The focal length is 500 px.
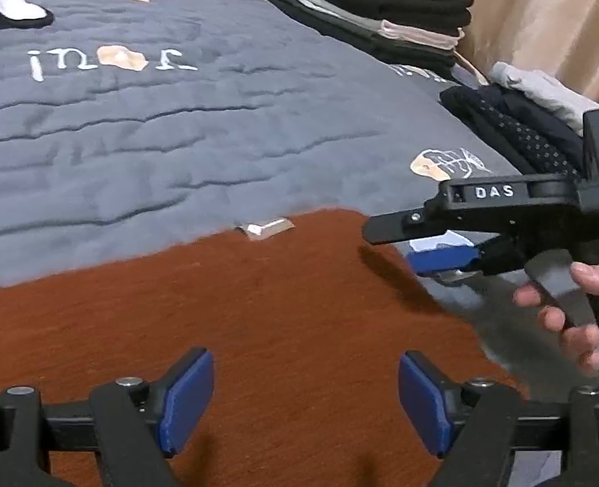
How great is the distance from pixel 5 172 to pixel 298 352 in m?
0.23

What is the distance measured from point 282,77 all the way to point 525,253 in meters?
0.40

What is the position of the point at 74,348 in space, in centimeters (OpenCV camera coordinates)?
(-10.3, 4.8, 21.0)

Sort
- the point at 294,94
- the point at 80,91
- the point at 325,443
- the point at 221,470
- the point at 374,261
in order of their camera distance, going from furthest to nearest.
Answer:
1. the point at 294,94
2. the point at 80,91
3. the point at 374,261
4. the point at 325,443
5. the point at 221,470

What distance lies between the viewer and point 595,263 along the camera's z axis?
0.27m

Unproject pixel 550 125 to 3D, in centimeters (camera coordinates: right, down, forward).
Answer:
(34.0, -16.0, 60.7)

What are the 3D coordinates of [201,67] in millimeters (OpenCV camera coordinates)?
(-113, -202, 545)

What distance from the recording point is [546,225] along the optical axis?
0.27 meters

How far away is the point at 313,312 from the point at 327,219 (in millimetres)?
102

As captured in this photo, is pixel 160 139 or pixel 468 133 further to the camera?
pixel 468 133

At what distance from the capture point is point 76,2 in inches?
23.99

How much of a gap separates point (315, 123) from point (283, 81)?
0.10 m

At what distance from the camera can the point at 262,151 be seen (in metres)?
0.44

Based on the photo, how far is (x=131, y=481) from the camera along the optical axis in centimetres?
6.6

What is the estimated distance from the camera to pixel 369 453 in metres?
0.22

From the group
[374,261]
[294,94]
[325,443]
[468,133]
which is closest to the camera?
[325,443]

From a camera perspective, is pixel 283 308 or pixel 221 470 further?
pixel 283 308

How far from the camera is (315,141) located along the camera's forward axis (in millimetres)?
489

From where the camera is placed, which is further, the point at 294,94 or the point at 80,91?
the point at 294,94

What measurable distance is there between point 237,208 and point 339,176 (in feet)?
0.41

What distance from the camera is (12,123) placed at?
0.34 meters

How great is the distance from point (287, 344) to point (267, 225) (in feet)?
0.34

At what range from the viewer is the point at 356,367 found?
10.42 inches
